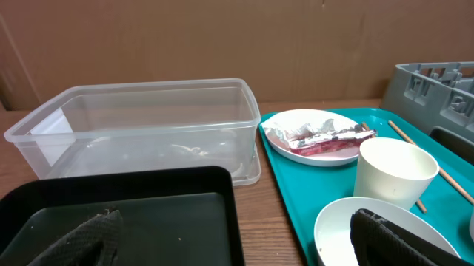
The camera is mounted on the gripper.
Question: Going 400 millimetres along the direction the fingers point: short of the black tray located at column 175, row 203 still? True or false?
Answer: False

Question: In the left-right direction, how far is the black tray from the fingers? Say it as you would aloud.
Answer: Eighty-three millimetres left

